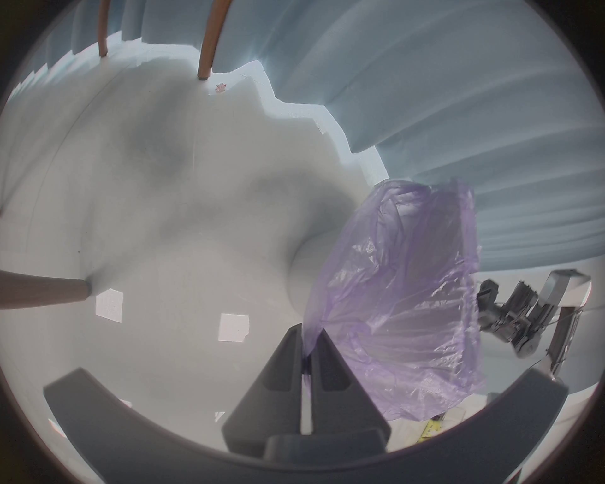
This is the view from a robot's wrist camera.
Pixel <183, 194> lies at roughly 19.7 cm from the camera.
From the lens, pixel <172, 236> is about 18.6 cm away.
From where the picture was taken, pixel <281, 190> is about 28.7 cm away.
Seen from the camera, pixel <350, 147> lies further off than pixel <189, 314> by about 16.7 cm.
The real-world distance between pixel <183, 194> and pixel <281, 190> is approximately 16.2 cm.
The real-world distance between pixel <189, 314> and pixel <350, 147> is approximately 46.3 cm.
